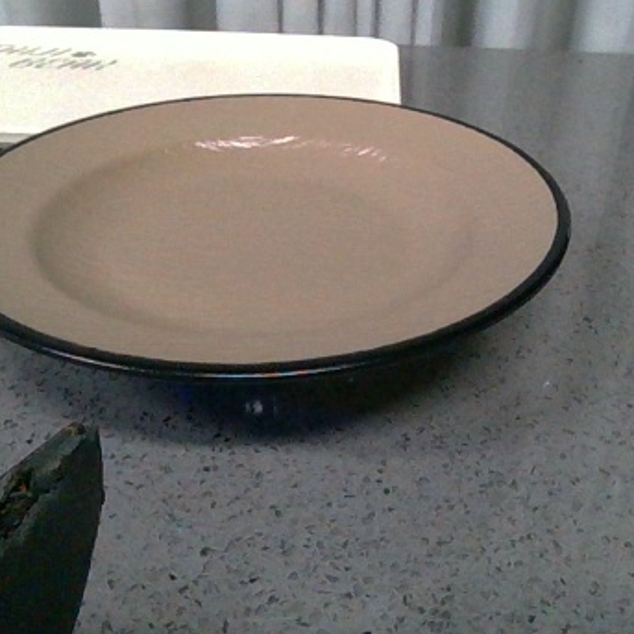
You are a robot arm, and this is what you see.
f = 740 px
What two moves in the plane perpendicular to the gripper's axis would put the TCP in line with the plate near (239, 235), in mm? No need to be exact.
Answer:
44 mm left and 67 mm down
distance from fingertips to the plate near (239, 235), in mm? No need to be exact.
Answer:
215 mm
